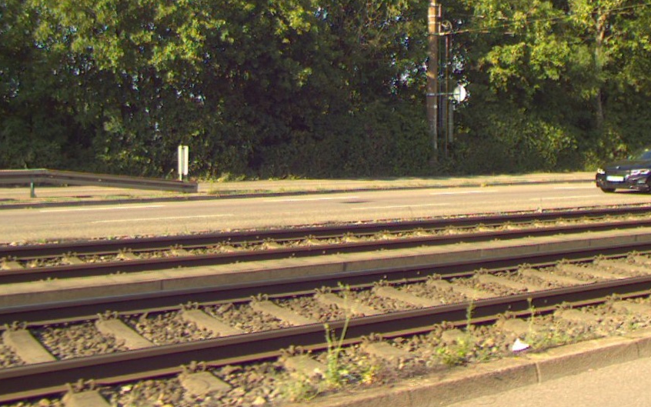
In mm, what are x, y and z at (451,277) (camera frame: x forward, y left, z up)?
(7744, -1234, -695)

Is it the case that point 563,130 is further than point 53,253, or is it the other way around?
point 563,130

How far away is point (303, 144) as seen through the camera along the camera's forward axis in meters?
28.2

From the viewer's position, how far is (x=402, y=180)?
26370mm

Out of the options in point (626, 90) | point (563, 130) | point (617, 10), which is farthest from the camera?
point (617, 10)

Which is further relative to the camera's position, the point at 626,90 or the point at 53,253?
the point at 626,90

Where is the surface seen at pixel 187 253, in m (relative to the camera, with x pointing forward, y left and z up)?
(7.81, 1.43, -0.49)

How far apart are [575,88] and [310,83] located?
1529 cm

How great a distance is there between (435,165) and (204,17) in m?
13.1

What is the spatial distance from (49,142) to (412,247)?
1632 centimetres

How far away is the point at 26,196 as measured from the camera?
17.7 metres

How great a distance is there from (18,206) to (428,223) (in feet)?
30.5

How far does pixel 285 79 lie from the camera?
1021 inches

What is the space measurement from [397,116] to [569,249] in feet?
78.3

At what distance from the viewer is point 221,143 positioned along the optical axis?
25806 millimetres

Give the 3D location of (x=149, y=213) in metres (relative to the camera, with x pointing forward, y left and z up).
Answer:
(14.06, 3.31, -0.19)

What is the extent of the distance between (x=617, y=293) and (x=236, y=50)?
19.1m

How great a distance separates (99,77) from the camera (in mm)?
23832

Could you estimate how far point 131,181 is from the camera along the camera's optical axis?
20.0 metres

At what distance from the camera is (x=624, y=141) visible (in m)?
41.4

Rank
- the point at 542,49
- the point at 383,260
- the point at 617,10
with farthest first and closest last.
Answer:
the point at 617,10 > the point at 542,49 > the point at 383,260

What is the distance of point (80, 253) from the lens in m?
8.64
